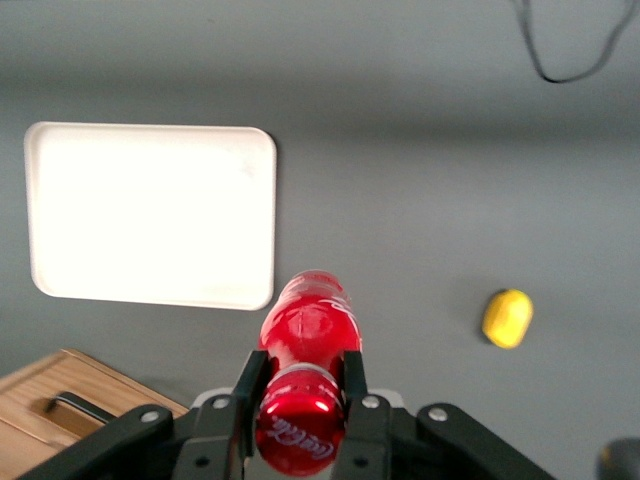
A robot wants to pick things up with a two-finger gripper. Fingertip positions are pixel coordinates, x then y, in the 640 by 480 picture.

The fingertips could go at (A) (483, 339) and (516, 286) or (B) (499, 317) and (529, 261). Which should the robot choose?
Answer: A

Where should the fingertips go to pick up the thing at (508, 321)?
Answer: [[487, 341], [517, 286]]

